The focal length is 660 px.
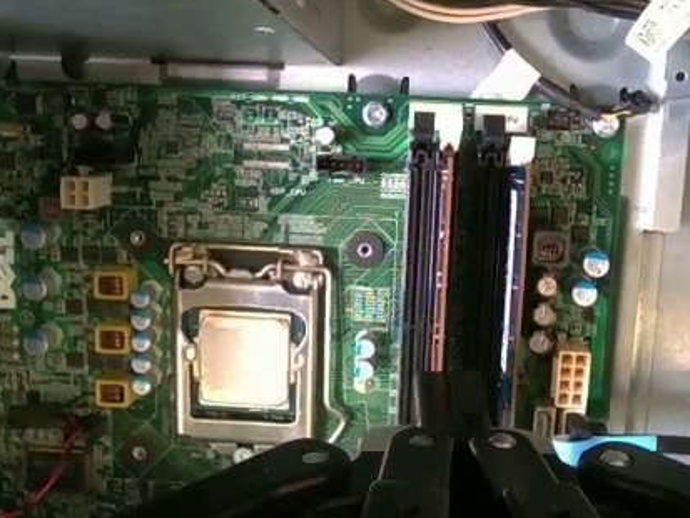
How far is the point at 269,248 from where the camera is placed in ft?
0.71

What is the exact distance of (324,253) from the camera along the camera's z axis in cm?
21.7

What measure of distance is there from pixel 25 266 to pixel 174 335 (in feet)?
0.18

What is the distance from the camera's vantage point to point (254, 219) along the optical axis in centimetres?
21.7

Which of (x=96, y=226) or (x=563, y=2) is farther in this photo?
(x=96, y=226)

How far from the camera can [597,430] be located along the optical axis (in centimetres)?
21.2

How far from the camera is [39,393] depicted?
0.24 m

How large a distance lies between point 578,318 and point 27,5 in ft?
0.57

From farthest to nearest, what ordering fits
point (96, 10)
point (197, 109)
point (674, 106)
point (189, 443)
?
point (189, 443) > point (197, 109) > point (674, 106) > point (96, 10)

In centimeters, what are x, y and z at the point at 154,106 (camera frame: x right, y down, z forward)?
(-6.1, -4.9, 21.4)

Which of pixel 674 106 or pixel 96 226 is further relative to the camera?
pixel 96 226

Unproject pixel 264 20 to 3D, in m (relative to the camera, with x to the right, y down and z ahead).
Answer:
(-0.016, -0.047, 0.129)

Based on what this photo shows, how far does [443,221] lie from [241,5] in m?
0.10

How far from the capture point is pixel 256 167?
0.21 metres

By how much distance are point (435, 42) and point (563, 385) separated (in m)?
0.12

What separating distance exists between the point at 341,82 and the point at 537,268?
8.7 centimetres

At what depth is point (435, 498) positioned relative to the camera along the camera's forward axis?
97 mm

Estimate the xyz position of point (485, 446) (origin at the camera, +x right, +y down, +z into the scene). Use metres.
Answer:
(0.026, 0.034, 0.121)

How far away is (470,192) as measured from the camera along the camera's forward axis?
0.645 ft

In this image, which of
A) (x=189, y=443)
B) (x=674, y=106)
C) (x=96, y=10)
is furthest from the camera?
(x=189, y=443)

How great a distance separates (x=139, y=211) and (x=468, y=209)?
0.11 m

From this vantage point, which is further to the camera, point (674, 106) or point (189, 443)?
point (189, 443)

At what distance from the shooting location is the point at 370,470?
0.12m
